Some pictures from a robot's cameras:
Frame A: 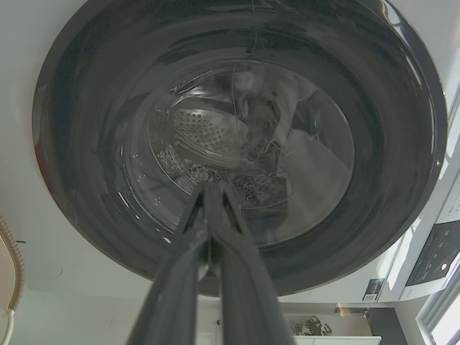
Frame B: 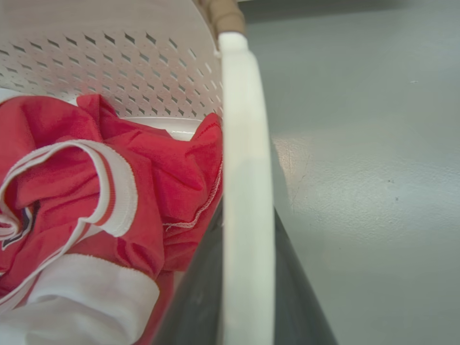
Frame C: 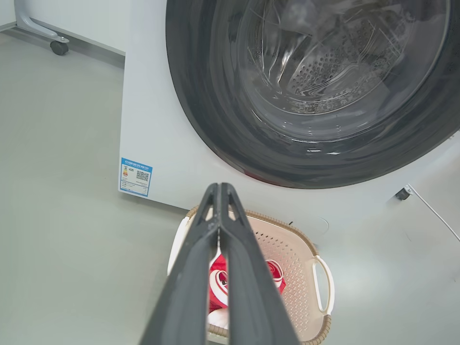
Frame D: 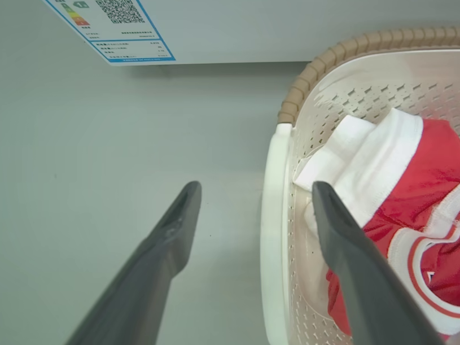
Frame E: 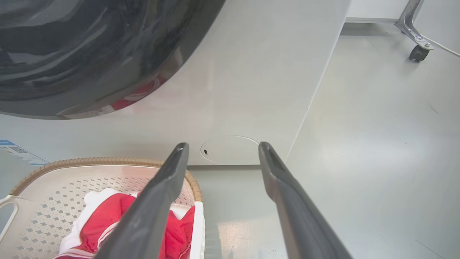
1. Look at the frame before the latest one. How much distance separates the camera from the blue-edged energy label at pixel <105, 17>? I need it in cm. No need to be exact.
about 22 cm
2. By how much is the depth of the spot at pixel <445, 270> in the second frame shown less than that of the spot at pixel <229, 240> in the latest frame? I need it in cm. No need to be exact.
17 cm
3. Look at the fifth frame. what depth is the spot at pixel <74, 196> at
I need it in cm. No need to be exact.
about 30 cm
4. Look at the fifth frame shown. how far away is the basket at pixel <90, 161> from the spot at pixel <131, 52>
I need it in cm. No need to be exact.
about 19 cm
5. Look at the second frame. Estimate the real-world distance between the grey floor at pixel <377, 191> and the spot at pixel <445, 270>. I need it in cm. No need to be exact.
about 7 cm
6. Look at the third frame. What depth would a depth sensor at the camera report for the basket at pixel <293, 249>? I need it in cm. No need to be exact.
about 53 cm
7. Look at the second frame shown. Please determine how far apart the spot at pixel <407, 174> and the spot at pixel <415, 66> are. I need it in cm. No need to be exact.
about 8 cm
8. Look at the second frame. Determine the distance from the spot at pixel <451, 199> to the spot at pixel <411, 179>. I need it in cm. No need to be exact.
about 3 cm
